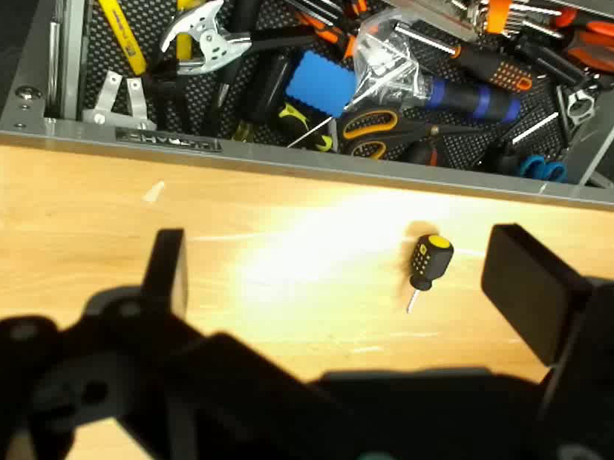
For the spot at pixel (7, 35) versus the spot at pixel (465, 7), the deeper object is the spot at pixel (7, 35).
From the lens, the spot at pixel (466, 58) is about 0.687 meters away.
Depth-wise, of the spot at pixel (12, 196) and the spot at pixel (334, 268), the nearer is the spot at pixel (12, 196).
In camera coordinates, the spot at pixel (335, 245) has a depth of 0.560 meters.
